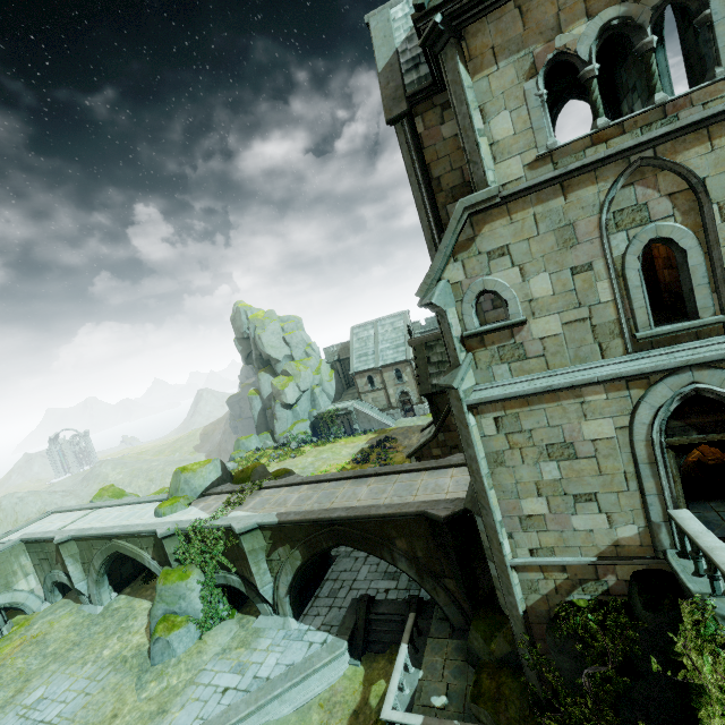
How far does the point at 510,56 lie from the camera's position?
7.79 meters

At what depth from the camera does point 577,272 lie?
26.6ft

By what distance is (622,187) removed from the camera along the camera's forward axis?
7.61 metres

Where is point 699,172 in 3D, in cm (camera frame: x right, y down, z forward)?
(657, -370, 707)

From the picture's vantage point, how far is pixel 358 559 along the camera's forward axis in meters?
19.6

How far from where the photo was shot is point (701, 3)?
21.7 ft

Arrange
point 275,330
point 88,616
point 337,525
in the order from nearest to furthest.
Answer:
point 337,525, point 88,616, point 275,330

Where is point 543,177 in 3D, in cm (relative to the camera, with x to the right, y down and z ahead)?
(392, -402, 787)

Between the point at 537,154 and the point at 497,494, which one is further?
the point at 497,494

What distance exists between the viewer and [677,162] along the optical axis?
7.12m

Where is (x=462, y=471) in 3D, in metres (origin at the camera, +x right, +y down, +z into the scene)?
(4.27, 4.66, 15.44)

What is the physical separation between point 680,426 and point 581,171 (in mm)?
5891

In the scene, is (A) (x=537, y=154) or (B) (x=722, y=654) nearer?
(B) (x=722, y=654)

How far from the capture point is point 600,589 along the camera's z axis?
9.05 metres

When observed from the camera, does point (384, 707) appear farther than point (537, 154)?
Yes

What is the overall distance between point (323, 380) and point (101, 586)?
3374 cm

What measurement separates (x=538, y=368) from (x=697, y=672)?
626cm

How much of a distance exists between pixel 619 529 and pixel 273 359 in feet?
159

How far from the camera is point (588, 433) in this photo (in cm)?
847

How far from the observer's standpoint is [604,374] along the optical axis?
8.01m

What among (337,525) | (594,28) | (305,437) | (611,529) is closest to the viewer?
(594,28)

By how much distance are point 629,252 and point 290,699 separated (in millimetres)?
18146

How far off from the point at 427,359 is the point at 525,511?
12724mm
